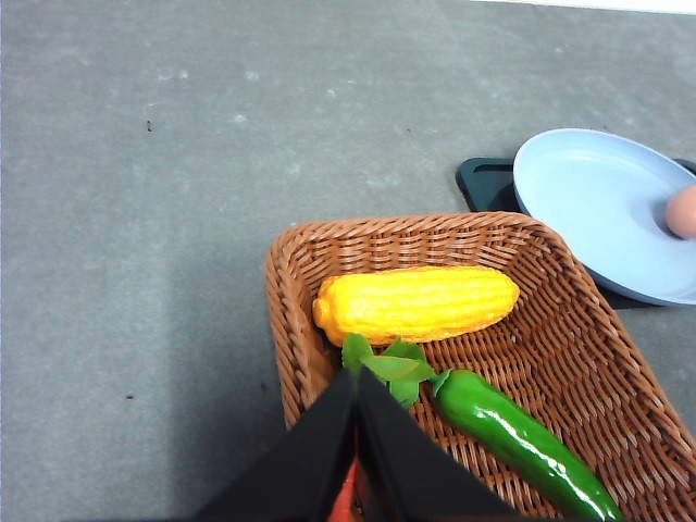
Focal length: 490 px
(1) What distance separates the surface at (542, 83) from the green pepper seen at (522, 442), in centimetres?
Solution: 47.3
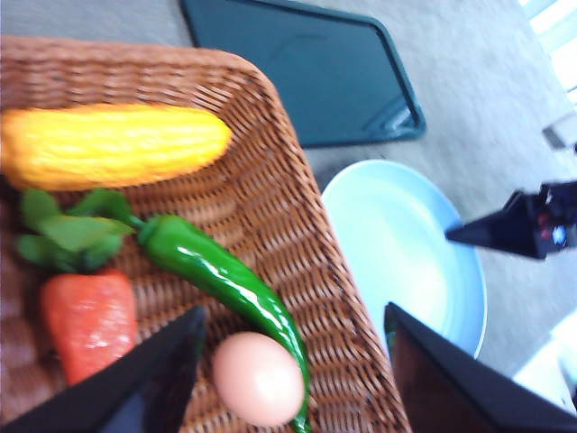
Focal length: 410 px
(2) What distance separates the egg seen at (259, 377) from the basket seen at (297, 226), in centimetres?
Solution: 9.9
